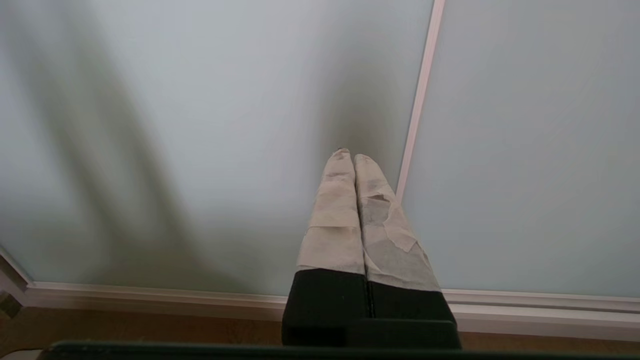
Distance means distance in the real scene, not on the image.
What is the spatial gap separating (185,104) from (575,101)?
0.59 metres

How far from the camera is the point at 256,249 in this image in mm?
702

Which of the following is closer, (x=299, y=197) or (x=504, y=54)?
(x=504, y=54)

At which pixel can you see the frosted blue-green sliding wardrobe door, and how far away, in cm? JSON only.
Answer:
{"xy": [209, 125], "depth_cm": 51.1}

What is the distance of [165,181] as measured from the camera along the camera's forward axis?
1.924 ft

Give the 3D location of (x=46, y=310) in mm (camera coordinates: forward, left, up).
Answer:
(779, 678, -317)

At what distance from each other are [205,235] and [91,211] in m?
0.23

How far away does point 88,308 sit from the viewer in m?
0.78

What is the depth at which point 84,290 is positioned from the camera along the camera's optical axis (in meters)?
0.80

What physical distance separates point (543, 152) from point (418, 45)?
0.29 meters

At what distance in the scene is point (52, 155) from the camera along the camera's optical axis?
55.4 centimetres

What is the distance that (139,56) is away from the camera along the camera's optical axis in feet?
1.46

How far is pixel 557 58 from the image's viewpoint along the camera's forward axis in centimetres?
43.4

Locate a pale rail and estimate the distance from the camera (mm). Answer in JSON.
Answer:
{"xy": [165, 298], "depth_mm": 791}

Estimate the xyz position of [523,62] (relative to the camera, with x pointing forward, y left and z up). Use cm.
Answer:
(43.7, -27.7, 16.3)

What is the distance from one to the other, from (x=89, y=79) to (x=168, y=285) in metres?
0.53

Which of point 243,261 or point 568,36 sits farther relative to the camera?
point 243,261

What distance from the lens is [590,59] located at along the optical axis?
1.423 feet
